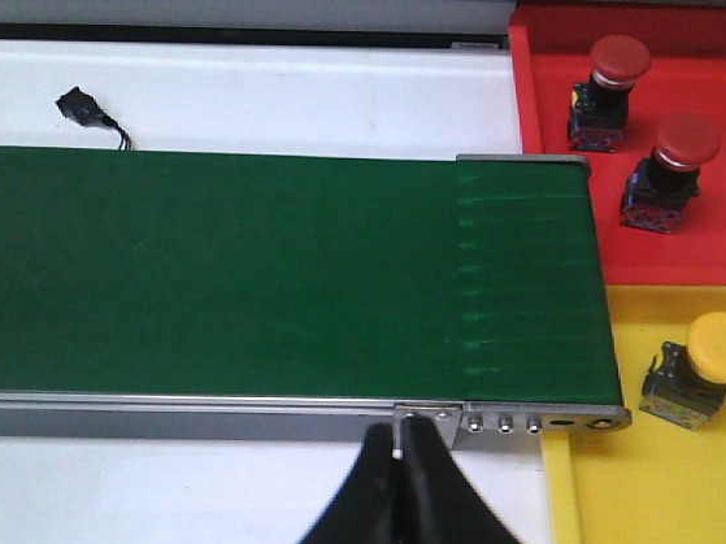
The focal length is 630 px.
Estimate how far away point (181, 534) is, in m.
0.333
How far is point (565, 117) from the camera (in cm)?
47.7
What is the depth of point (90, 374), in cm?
30.6
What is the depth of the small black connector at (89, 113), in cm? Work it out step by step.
Actual span ≈ 6.2 cm
Edges: (63, 96), (132, 142)
Span in the image = √((132 − 63)² + (142 − 96)²) = 83 px
Depth = focal length × actual span ÷ span in the image = 630 × 6.2 ÷ 83 = 47.1 cm
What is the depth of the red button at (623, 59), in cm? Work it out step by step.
Actual span ≈ 3.6 cm
Edges: (591, 59), (650, 59)
Span in the image = 650 − 591 = 59 px
Depth = focal length × actual span ÷ span in the image = 630 × 3.6 ÷ 59 = 38.4 cm
